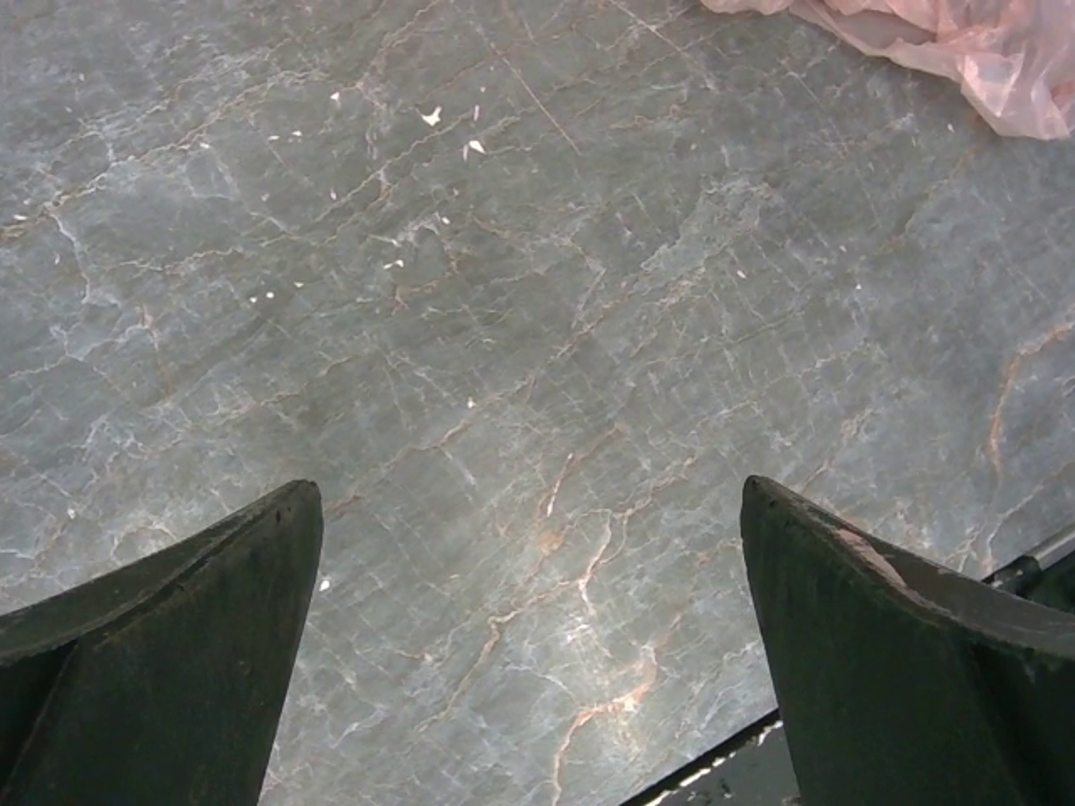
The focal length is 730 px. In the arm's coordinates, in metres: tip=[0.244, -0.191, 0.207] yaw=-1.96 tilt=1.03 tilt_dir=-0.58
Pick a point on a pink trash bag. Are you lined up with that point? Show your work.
Pink trash bag: at (1017, 49)
Spot straight below the gripper: (407, 495)
Offset right in the picture ≈ 0.335 m
Offset up in the picture ≈ 0.248 m
Picture right, in the arm's axes = (cos(yaw), sin(yaw)) = (cos(-1.96), sin(-1.96)) = (-0.379, -0.925)
Picture up, in the arm's axes = (-sin(yaw), cos(yaw)) = (0.925, -0.379)
Move = offset right * picture right + offset up * picture up = 0.335 * (-0.379, -0.925) + 0.248 * (0.925, -0.379) = (0.102, -0.404) m
New position = tip + move = (0.244, -0.191) + (0.102, -0.404) = (0.346, -0.595) m
Length of the move = sqrt(0.102^2 + (-0.404)^2) = 0.417 m
Lined up (within 0.02 m)? 0.417 >= 0.02, so no
